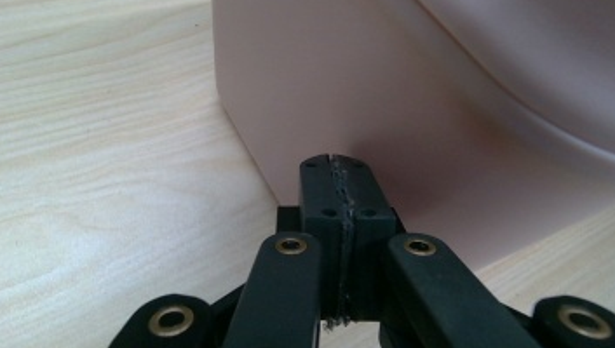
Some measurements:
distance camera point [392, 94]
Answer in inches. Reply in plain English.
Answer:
The range from the camera to point [392, 94] is 3.2 inches.
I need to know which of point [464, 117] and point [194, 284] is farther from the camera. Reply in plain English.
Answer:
Checking point [464, 117] against point [194, 284], the farther from the camera turns out to be point [194, 284].
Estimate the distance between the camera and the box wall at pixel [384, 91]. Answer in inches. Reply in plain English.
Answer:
The camera sees the box wall at pixel [384, 91] at a depth of 3.2 inches.
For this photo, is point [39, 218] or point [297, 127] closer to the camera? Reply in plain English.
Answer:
Of point [39, 218] and point [297, 127], the one in front from the camera's view is point [297, 127].
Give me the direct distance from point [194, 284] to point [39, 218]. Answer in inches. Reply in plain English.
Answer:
The straight-line distance between point [194, 284] and point [39, 218] is 2.8 inches.
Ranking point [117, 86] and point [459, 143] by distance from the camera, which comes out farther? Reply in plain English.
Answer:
Ranking point [117, 86] and point [459, 143] by depth, the farther comes out as point [117, 86].
